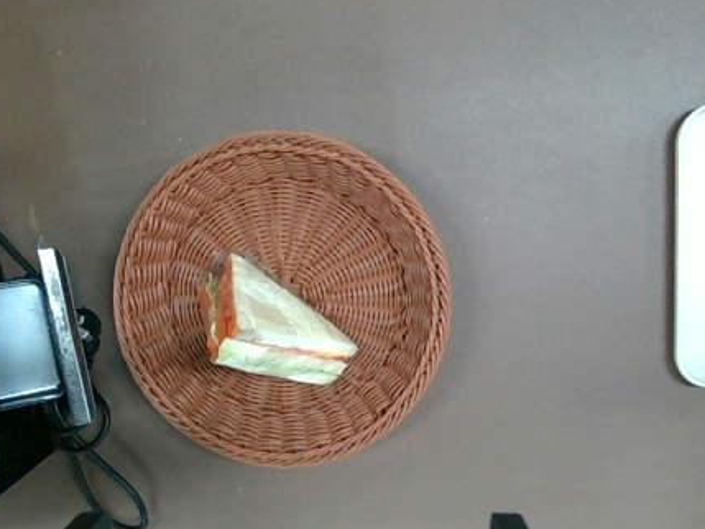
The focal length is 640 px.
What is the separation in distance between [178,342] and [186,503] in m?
0.17

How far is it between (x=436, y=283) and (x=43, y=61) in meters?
0.40

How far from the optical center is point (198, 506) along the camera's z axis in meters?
0.62

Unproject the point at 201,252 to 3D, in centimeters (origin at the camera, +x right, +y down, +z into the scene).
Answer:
(-13.9, -1.1, 58.8)

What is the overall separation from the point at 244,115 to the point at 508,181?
0.819 feet

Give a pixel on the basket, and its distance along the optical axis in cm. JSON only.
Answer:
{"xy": [367, 227], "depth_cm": 58.4}

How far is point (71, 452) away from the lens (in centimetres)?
59.2

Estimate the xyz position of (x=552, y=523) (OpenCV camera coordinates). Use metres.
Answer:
(0.203, 0.262, 0.624)

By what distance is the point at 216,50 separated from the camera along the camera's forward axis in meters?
0.59

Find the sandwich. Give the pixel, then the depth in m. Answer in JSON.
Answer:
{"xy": [276, 326], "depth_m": 0.507}

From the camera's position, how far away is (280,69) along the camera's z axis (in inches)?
23.15

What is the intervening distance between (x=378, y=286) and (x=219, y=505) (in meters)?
0.27

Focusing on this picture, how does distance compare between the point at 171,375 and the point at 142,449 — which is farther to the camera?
the point at 142,449

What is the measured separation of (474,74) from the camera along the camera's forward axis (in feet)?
1.93

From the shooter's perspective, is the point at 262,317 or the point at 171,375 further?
the point at 171,375

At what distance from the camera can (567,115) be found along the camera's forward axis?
1.941 ft

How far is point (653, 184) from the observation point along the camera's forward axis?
596mm

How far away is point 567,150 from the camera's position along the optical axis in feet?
1.95

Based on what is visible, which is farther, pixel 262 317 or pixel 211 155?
pixel 211 155
